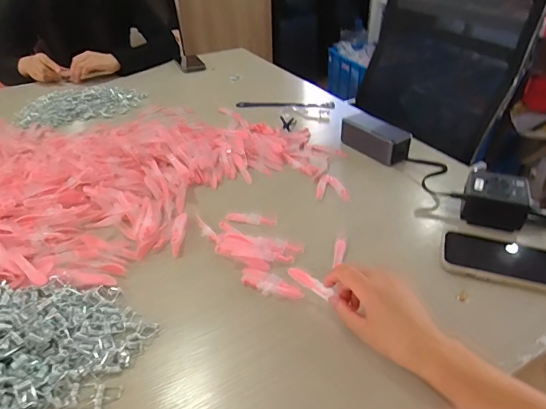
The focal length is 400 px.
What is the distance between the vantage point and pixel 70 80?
104.3 centimetres

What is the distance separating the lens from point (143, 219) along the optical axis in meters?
0.555

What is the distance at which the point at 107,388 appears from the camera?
15.02 inches

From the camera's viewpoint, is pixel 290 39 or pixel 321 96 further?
pixel 290 39

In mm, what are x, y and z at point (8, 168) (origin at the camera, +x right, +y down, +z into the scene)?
(-410, -55, 620)

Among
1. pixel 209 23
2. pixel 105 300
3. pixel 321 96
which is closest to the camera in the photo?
pixel 105 300

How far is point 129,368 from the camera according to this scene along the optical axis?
400mm

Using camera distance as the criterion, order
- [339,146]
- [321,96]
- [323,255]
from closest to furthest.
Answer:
[323,255] → [339,146] → [321,96]

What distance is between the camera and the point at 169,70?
111.7cm

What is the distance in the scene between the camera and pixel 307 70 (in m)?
2.504

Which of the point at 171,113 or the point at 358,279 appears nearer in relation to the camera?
the point at 358,279

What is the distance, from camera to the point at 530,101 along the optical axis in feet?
4.761

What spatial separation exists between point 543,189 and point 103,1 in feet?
6.111

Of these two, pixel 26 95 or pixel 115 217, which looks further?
pixel 26 95

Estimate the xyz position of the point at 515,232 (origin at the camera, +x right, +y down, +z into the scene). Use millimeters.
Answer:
(321, 37, 530)

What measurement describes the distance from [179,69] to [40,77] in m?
0.355

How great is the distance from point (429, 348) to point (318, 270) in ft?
0.539

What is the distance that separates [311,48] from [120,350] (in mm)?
2399

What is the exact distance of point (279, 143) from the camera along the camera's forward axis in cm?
71.9

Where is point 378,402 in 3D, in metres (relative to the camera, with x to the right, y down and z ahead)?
(0.099, 0.187, 0.377)

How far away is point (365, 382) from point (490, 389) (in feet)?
0.352

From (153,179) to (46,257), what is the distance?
19.3 centimetres

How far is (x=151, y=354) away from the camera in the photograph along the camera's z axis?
414mm
